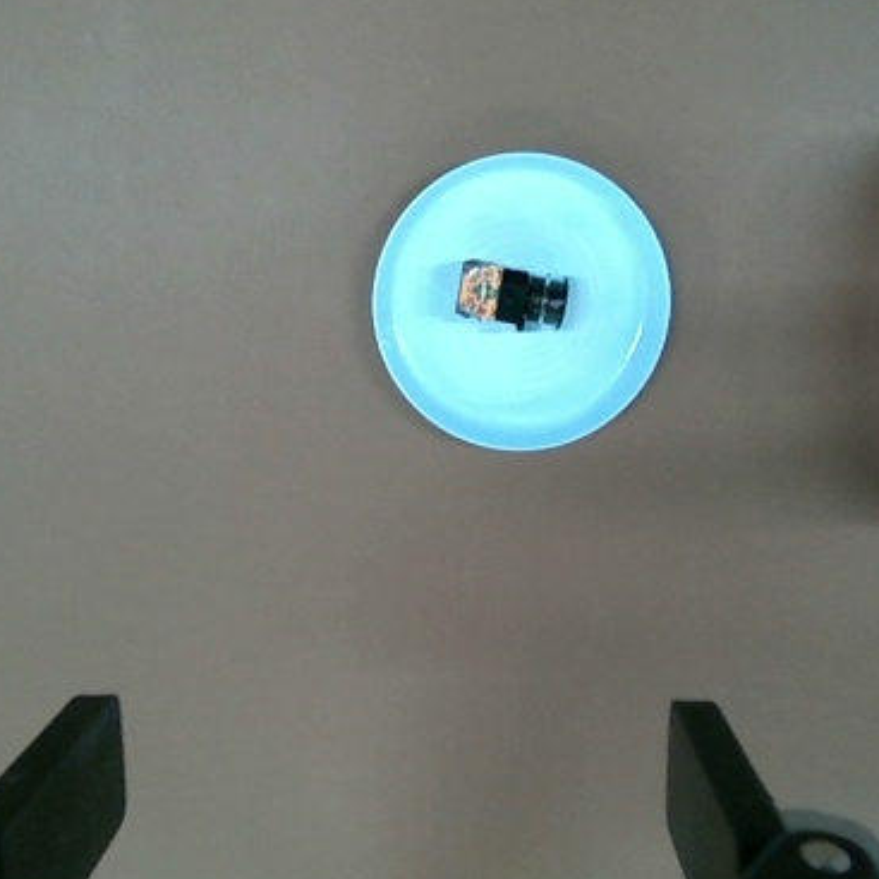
1. How should the jaws travel relative to themselves to get to the light blue plate at [506, 389]?
Right: 4.4 cm, up: 3.1 cm, forward: 44.3 cm
